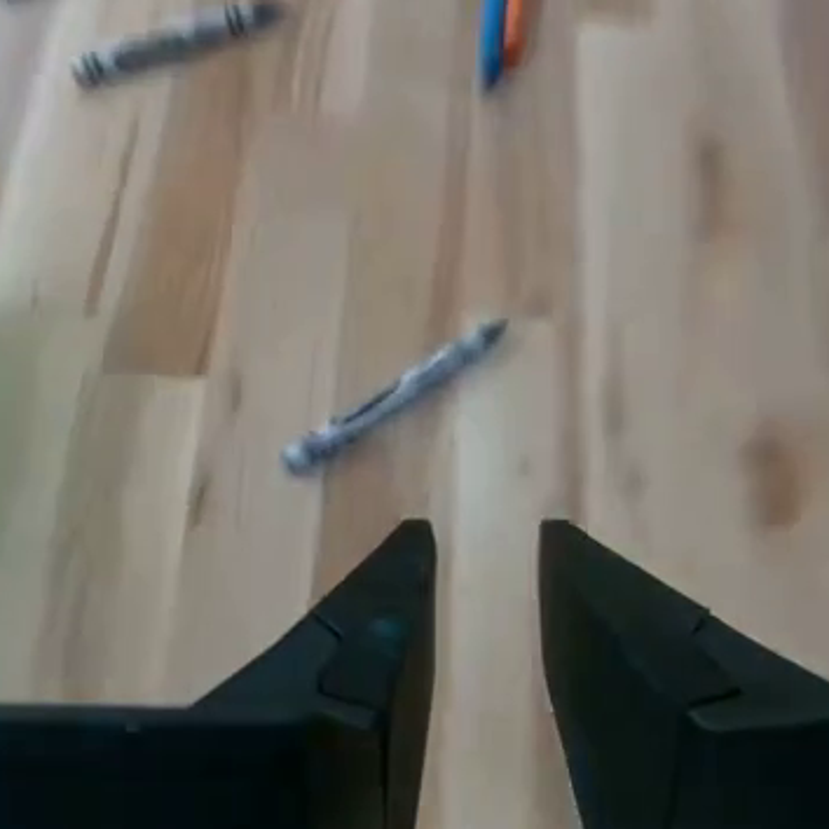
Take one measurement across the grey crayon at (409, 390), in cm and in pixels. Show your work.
Actual size ≈ 9.1 cm
Edge pixels: (286, 469), (505, 329)
Size in the image = √((505 − 286)² + (469 − 329)²) = 260 px
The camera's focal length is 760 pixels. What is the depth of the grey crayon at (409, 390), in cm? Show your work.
Depth = focal length × actual size ÷ size in the image = 760 × 9.1 ÷ 260 = 26.6 cm
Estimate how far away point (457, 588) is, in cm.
24.4
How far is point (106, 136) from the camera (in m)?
0.298
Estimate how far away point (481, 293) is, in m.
0.278
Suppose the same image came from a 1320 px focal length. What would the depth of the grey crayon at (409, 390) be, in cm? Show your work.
Depth = focal length × actual size ÷ size in the image = 1320 × 9.1 ÷ 260 = 46.2 cm
